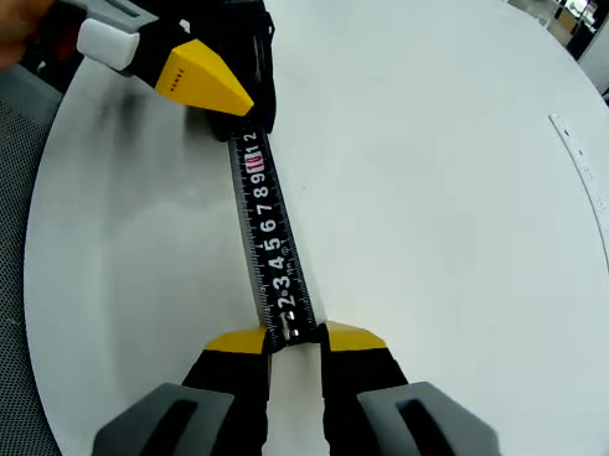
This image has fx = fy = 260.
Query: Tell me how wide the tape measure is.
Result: roughly 2.4 centimetres
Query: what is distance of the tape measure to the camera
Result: Approximately 12.7 centimetres.
